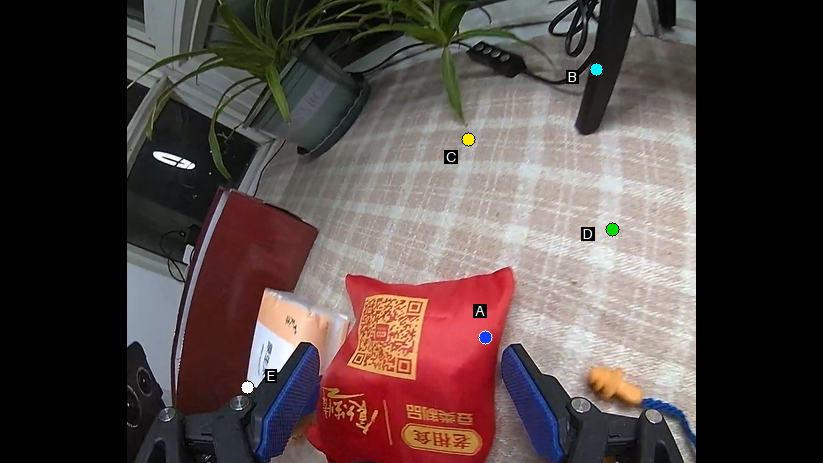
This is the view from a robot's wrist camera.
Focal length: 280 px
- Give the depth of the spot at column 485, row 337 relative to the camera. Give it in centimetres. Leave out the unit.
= 10.4
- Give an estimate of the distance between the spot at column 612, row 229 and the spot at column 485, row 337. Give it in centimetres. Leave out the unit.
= 8.0
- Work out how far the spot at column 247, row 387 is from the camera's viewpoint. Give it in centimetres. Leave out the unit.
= 18.2
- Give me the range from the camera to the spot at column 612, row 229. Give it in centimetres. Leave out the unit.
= 10.8
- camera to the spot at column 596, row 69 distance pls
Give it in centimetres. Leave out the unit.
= 10.0
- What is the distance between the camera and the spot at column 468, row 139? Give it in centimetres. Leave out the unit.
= 19.1
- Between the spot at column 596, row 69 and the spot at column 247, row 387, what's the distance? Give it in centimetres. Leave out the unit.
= 32.6
